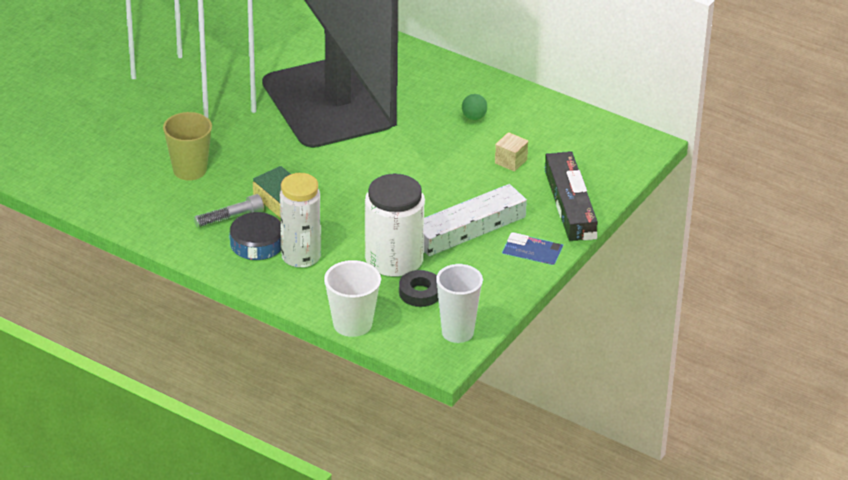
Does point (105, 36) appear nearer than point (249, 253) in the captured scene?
No

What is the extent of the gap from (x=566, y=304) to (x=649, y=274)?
0.706ft

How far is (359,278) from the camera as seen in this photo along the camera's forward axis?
3.744m

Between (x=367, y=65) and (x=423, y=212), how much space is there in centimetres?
28.2

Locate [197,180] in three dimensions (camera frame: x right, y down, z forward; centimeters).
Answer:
(-36.6, -9.6, 402.3)

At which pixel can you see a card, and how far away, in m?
[532,249], 3.900 m

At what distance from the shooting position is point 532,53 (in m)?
4.213

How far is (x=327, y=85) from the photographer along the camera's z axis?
418.8 cm

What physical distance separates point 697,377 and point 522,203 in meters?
0.957

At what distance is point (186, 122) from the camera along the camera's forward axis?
4023mm

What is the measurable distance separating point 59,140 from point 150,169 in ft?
0.568

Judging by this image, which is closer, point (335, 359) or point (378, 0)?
point (378, 0)

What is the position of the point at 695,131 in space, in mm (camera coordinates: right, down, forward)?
(448, -179, 4107)

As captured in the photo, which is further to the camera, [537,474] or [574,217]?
[537,474]

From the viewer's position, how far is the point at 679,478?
4551mm

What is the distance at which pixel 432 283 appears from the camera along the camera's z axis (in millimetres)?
3804

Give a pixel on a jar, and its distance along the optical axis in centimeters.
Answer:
[300, 220], 379.1 centimeters

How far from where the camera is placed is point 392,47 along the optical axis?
12.471ft

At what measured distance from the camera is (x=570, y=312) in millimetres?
4505
